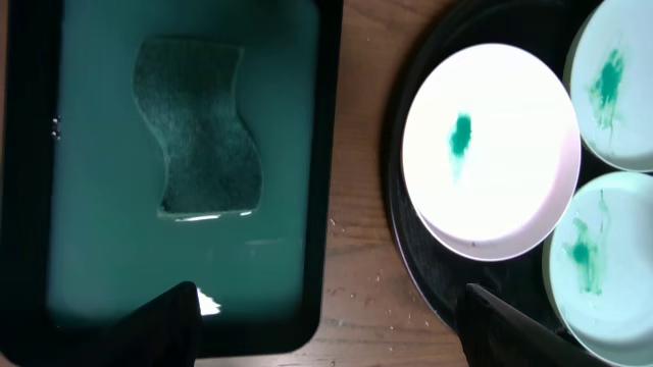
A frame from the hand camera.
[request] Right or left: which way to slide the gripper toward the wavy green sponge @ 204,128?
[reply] Left.
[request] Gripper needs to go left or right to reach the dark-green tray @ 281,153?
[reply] Left.
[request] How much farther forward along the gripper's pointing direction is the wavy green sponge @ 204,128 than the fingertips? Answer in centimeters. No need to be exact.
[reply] 16 centimeters.
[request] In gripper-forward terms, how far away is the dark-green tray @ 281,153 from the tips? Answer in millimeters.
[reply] 167 millimeters.
